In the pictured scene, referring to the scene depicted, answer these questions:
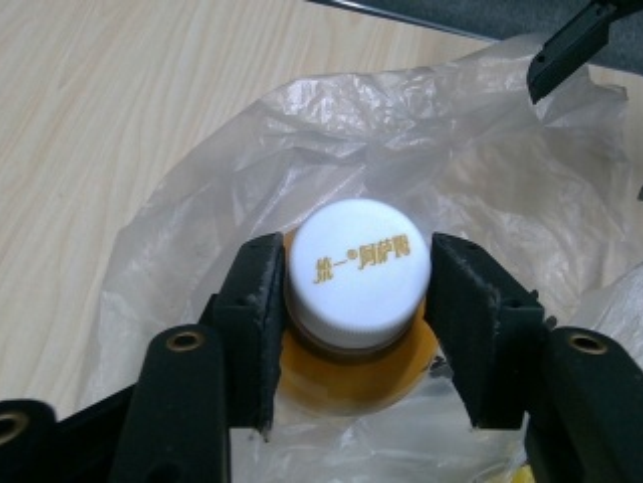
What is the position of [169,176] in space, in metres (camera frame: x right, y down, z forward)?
(-0.085, -0.037, 0.243)

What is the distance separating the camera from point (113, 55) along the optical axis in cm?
31.6

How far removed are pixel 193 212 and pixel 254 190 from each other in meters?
0.034

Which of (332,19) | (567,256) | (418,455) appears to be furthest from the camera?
(332,19)

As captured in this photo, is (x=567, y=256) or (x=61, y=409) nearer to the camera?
(x=61, y=409)

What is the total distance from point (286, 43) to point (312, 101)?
112 mm

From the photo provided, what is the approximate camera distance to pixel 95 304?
247mm

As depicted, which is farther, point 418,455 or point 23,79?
point 23,79

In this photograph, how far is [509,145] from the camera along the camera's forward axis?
0.956 feet

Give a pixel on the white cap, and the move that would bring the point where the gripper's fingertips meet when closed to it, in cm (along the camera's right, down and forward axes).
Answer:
(356,274), offset (-0.2, 0.0, -2.2)

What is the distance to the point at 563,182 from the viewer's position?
0.929 feet

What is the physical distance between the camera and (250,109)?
232 mm

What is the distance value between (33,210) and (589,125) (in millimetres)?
367

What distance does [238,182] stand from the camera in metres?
0.190

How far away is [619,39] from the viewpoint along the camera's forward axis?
3.875 feet

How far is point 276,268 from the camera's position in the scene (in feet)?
0.295

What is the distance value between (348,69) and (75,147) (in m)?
0.197

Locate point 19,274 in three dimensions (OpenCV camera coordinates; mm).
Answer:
(-178, 19, 252)
